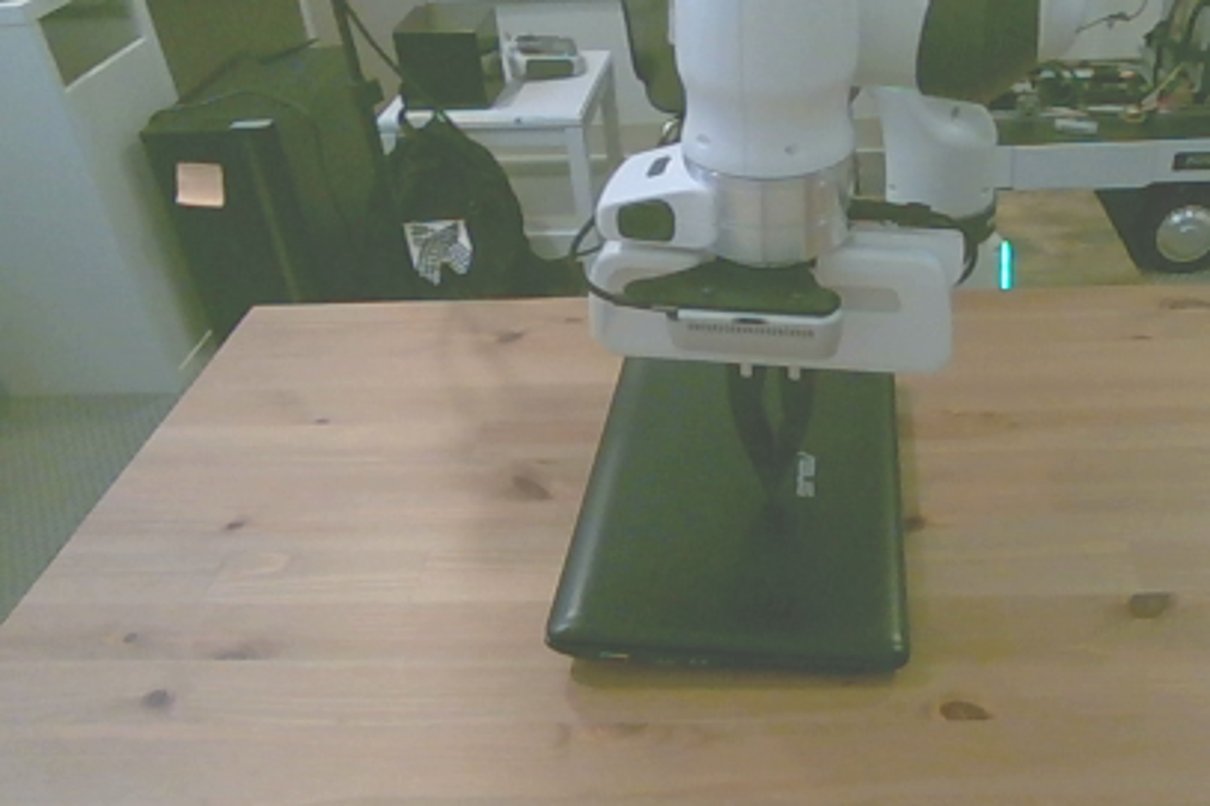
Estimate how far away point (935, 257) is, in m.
0.597
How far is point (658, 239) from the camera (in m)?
0.590
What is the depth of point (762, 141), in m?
0.546
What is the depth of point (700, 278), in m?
0.621
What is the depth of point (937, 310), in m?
0.608
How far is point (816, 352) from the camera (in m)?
0.633
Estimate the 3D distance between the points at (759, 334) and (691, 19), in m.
0.177
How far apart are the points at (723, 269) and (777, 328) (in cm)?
4.7
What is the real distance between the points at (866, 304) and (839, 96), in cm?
11.4
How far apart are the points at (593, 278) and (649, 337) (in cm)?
4.7
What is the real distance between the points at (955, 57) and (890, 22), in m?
0.037
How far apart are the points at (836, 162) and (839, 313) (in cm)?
8.6
